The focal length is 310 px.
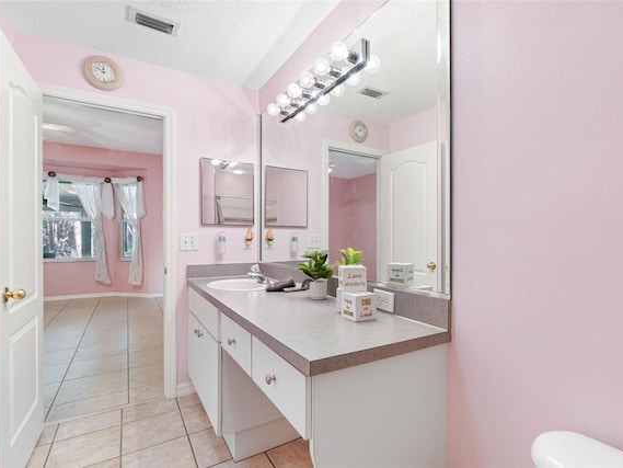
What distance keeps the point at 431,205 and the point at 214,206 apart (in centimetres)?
170

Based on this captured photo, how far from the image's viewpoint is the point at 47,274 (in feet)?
17.0

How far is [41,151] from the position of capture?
181 centimetres

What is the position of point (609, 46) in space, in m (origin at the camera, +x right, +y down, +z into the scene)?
(0.69, -0.43, 0.70)

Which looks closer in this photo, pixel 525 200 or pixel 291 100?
pixel 525 200

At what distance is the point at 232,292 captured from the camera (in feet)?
5.75

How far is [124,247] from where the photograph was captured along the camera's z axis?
5.69 metres

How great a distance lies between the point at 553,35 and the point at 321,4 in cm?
126

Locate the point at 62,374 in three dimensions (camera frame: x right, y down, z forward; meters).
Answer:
(-1.98, 1.12, 2.56)

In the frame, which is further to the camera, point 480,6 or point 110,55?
point 110,55

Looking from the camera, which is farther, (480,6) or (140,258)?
(140,258)

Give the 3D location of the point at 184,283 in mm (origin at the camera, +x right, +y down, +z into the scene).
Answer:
(-906, 353, 2272)

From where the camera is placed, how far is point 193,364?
6.69ft

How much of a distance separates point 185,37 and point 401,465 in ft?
7.86

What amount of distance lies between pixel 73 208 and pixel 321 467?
626 centimetres

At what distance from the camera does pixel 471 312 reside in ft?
3.31

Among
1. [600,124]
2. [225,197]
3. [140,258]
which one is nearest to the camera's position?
[600,124]

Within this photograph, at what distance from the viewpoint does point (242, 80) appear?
7.92ft

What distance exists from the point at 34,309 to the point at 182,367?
0.97 meters

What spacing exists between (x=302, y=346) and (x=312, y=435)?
0.22m

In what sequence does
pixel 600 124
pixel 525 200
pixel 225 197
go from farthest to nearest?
1. pixel 225 197
2. pixel 525 200
3. pixel 600 124

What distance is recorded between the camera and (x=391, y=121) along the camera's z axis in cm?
135

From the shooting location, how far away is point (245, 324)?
119cm
